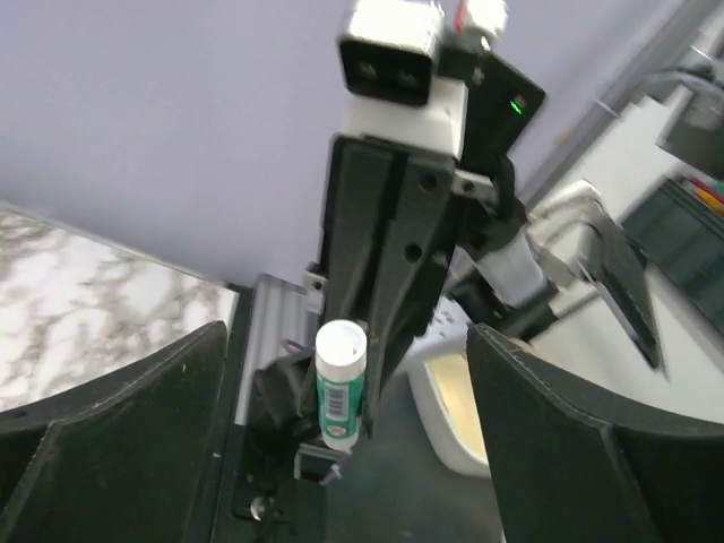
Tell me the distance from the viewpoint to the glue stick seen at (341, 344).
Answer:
0.162 m.
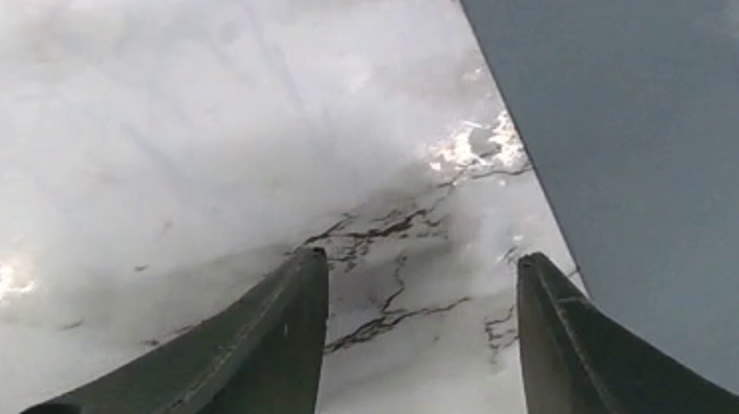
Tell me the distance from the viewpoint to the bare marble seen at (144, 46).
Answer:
0.141 m.
